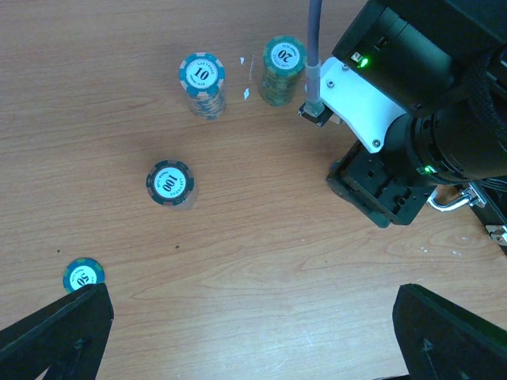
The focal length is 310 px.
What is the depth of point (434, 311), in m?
0.074
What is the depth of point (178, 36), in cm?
34.2
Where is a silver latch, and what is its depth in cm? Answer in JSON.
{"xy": [497, 233], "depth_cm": 32.4}
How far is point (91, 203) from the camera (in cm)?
31.8
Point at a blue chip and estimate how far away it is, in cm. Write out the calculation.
Position in the image: (83, 272)
Opposite edges: (63, 279), (101, 267)
Span in the image = sqrt((101 - 63)^2 + (279 - 267)^2) = 40 px
Actual span ≈ 3.9 cm
Distance = focal length * actual span / span in the image = 310 * 3.9 / 40 = 30.2 cm
